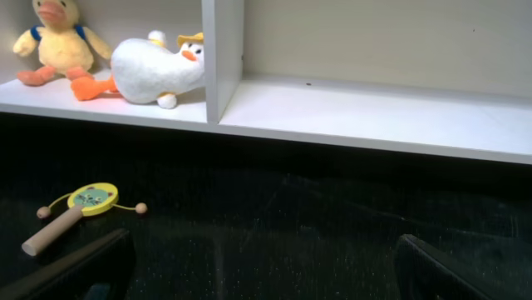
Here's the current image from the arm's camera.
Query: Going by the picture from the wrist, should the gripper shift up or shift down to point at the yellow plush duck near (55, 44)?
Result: up
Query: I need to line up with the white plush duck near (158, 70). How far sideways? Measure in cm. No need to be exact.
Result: left 13
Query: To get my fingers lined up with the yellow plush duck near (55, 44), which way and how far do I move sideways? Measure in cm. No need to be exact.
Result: left 30
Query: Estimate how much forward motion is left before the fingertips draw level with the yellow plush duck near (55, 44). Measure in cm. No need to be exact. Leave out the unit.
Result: 32
